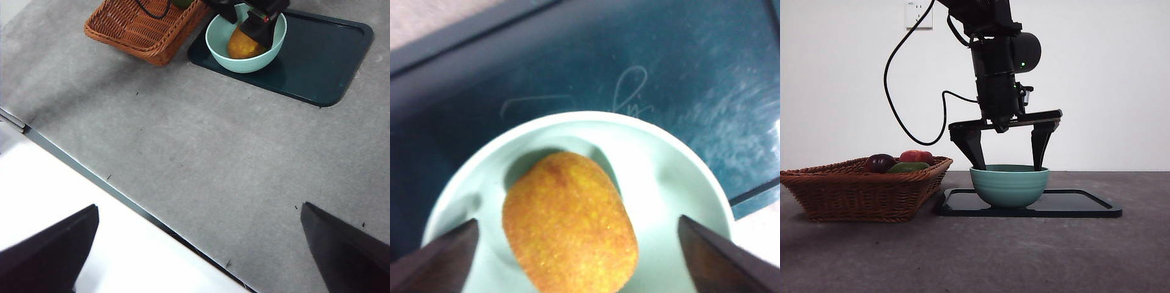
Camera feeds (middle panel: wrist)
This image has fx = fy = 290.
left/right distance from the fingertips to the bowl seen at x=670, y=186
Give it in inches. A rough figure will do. right 2
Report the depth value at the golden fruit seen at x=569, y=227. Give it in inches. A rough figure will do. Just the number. 5
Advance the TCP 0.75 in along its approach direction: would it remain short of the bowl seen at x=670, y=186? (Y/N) Y.
